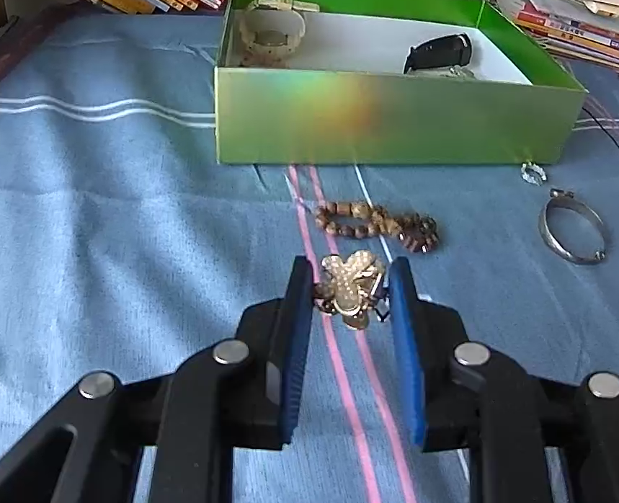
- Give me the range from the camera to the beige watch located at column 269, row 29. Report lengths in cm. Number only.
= 38.6
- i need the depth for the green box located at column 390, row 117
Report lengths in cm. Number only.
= 27.3
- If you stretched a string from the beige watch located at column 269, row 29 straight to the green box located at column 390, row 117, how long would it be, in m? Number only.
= 0.193
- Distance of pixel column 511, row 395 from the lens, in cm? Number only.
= 7.0
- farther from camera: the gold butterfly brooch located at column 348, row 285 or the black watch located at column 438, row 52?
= black watch
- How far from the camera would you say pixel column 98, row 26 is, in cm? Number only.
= 40.9
